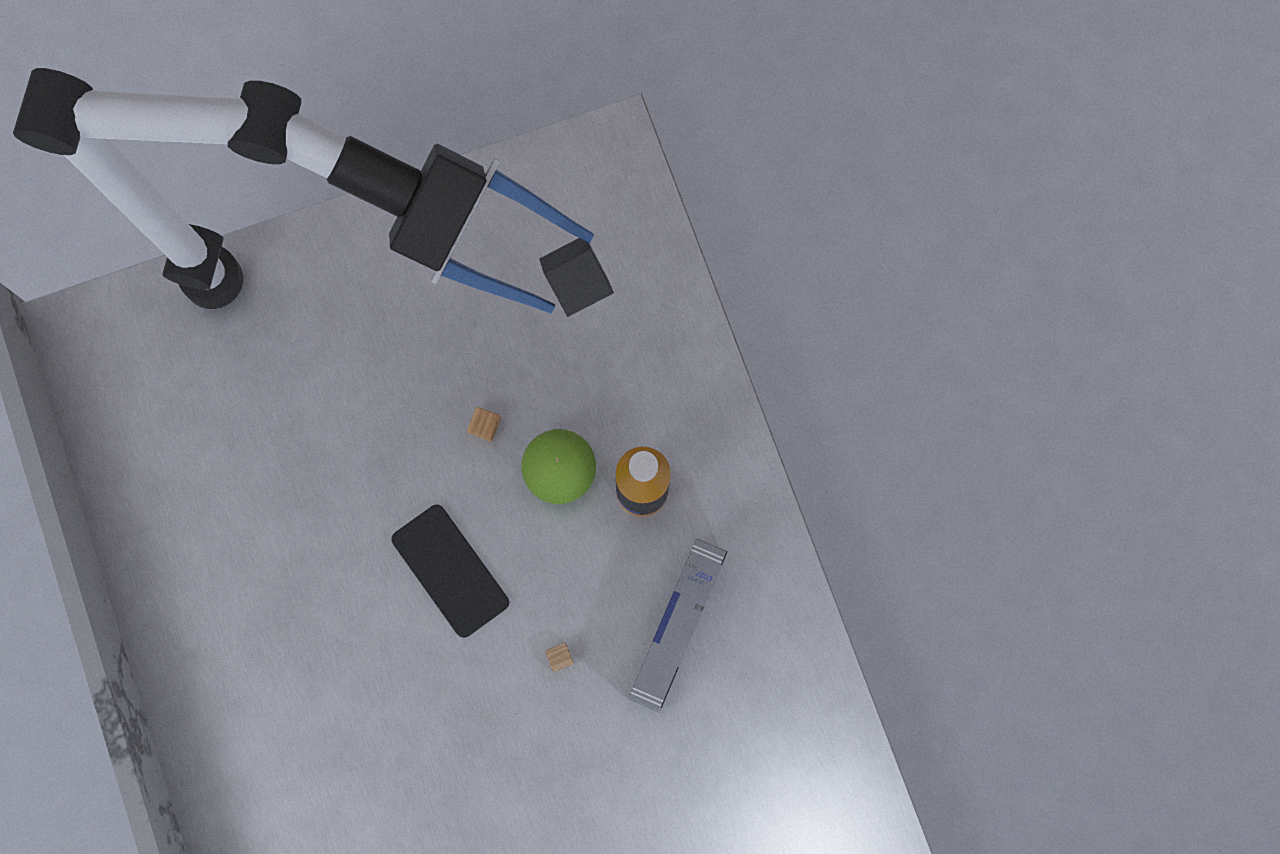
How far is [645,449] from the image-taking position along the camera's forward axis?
6.055 feet

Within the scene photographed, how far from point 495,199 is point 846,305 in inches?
37.96

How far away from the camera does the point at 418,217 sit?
5.183 ft

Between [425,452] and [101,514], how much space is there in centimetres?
37.2

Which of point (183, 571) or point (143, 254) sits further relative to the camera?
point (143, 254)

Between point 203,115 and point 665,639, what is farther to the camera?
point 665,639

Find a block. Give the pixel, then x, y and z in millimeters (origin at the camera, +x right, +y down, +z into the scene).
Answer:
(559, 657), at (-89, 254, 1908)

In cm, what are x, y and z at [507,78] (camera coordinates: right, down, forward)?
(-22.3, -58.8, 292.1)

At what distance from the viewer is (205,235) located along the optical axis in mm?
1898

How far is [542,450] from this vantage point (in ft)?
6.243

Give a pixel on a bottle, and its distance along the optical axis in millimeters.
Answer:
[642,481], 1817 millimeters

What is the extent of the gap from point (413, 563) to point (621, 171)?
0.520 metres

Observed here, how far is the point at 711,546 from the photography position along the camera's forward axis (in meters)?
1.876

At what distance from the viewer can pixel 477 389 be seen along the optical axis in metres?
1.990

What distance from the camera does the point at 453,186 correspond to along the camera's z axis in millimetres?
1574

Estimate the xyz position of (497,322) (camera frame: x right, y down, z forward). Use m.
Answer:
(-0.165, -0.121, 2.006)

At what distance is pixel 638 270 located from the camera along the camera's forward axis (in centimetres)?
201.9

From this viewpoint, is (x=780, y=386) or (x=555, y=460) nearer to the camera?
(x=555, y=460)

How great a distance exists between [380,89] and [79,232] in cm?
55.1
